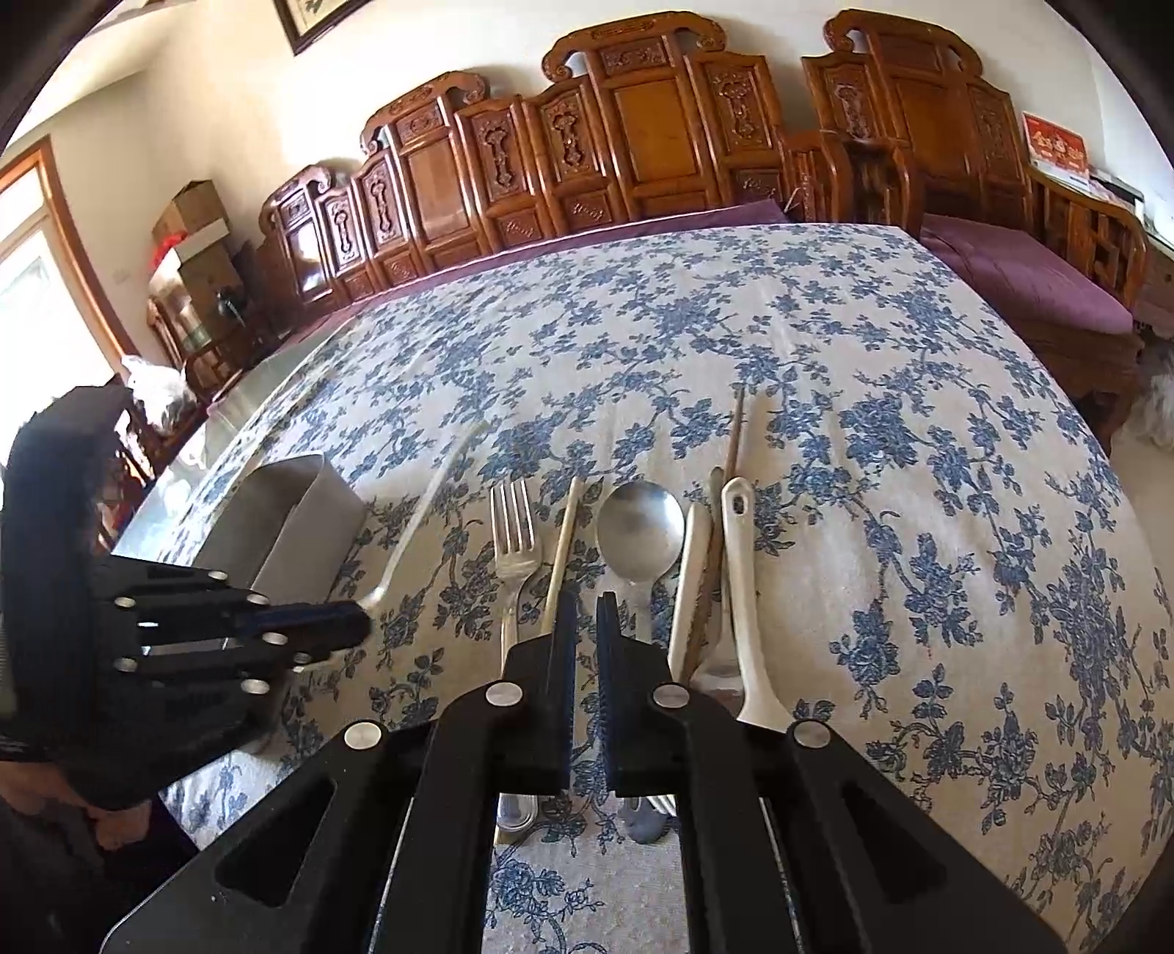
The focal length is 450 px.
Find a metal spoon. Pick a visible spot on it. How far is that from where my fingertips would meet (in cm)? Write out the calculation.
Where the fingertips would meet: pixel (588, 620), depth ~ 12.9 cm
Metal spoon: pixel (642, 521), depth ~ 21.9 cm
Forward = object depth - fingertip depth = 21.9 - 12.9 = 9.0 cm
Right of the fingertips ~ 2.7 cm
Down from the fingertips ~ -2.4 cm
Distance = sqrt(forward**2 + right**2 + down**2) = sqrt(9.0**2 + 2.7**2 + (-2.4)**2) = 9.7 cm
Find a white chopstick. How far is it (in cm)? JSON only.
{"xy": [577, 485], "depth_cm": 25.8}
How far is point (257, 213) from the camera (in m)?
1.34
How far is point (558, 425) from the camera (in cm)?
31.0
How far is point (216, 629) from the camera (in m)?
0.14
